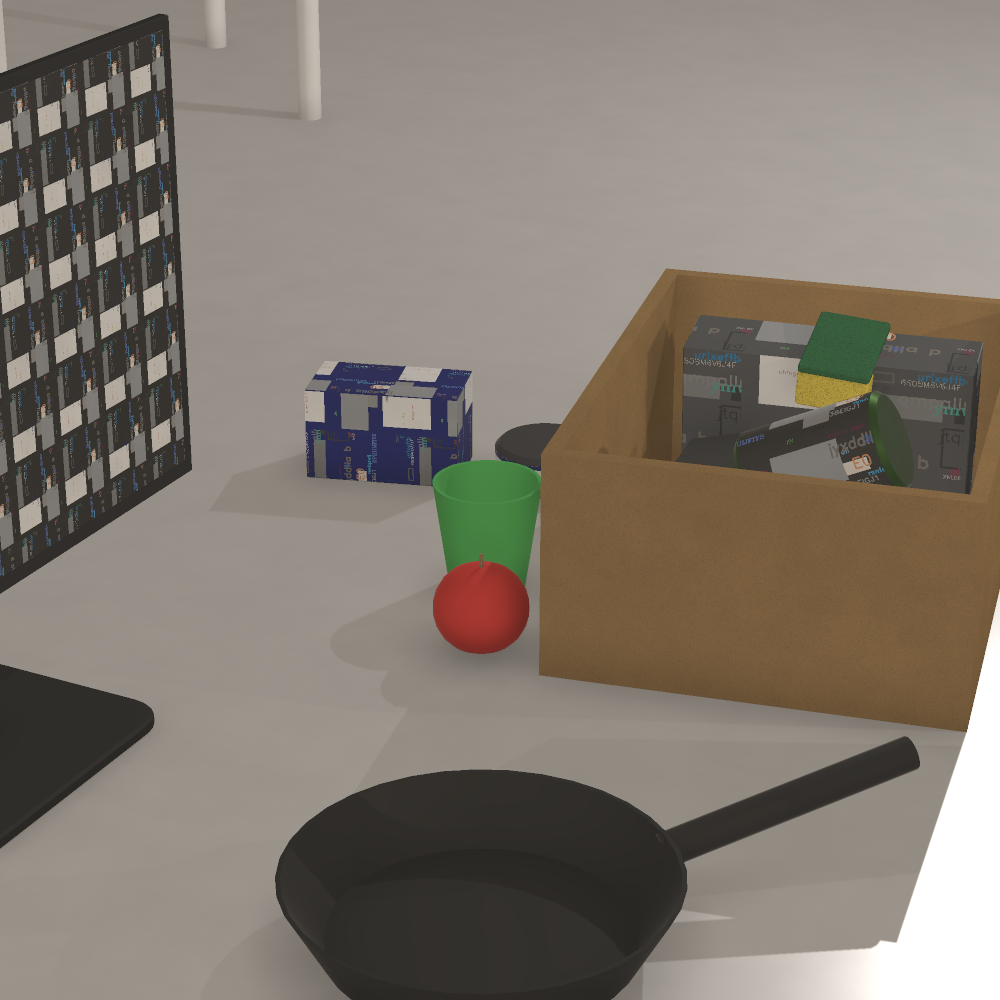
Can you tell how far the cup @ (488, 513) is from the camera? 1.87 metres
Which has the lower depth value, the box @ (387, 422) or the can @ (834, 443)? The can
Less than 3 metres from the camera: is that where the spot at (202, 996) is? Yes
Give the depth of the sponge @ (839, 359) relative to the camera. 1.95 metres
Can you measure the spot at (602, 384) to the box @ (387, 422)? 0.29 metres
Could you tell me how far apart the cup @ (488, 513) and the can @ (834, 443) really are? 0.26 metres
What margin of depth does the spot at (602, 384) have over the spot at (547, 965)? 0.38 metres
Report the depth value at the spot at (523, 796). 1.59 metres
